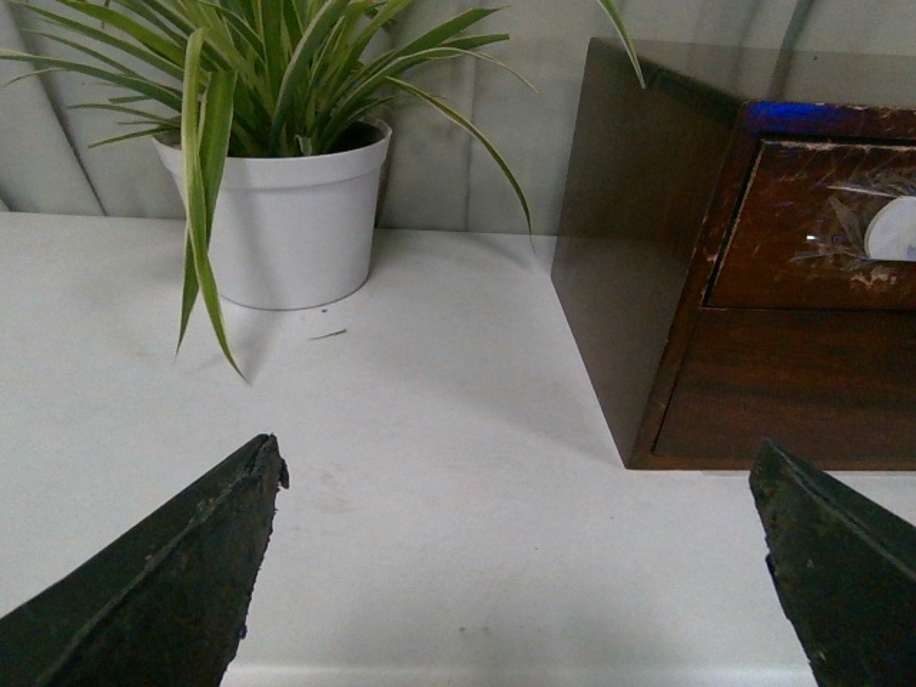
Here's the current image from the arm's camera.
Could you tell me the side and height adjustment to line the gripper up with the spider plant at x=286, y=72, in mm? Left: 121mm; up: 39mm.
Determine the axial distance between the fingertips and the spider plant at x=286, y=72. Use mm. 331mm.
